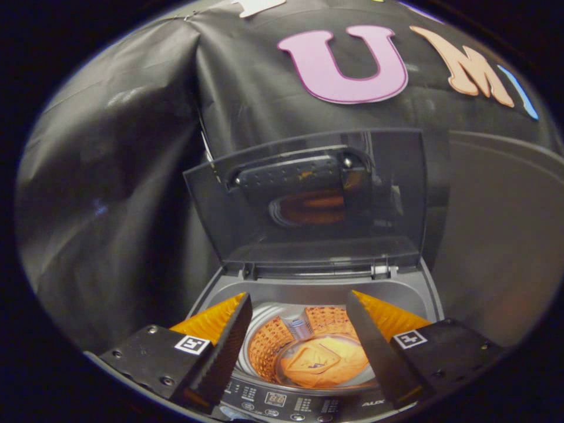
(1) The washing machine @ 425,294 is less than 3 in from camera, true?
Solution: No.
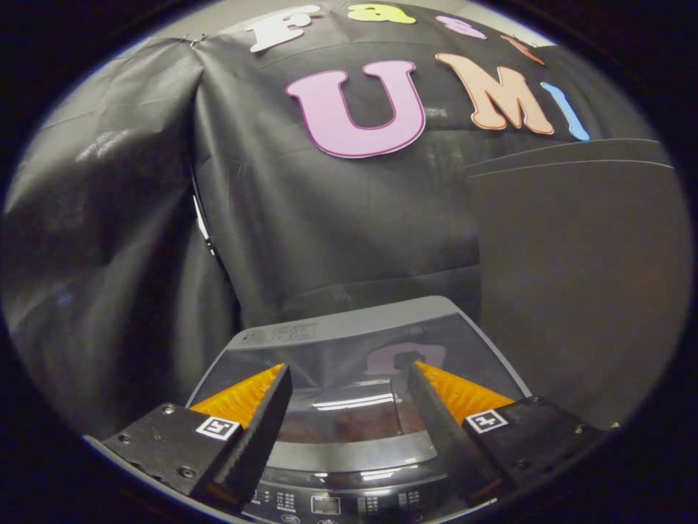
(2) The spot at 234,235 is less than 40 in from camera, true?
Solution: Yes.
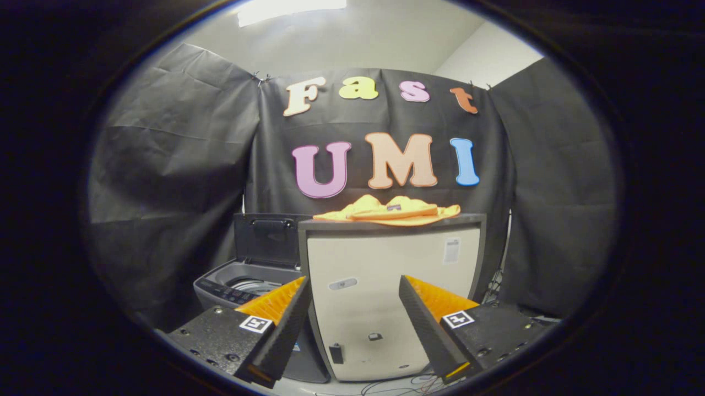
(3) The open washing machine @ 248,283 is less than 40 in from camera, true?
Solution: Yes.
